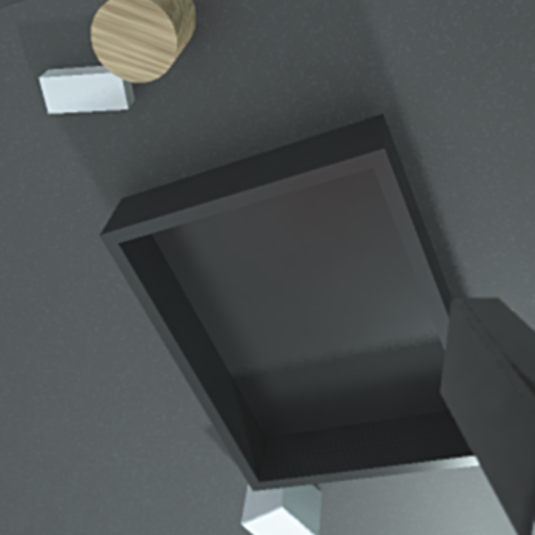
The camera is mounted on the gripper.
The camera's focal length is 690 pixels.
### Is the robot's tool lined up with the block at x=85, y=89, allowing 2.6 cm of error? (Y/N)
N

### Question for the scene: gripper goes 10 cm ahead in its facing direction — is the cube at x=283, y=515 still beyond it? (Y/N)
Y

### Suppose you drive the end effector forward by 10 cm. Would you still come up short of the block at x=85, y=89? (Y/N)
Y

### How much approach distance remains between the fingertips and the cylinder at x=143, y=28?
20.1 cm

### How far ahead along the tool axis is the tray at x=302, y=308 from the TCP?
25.5 cm

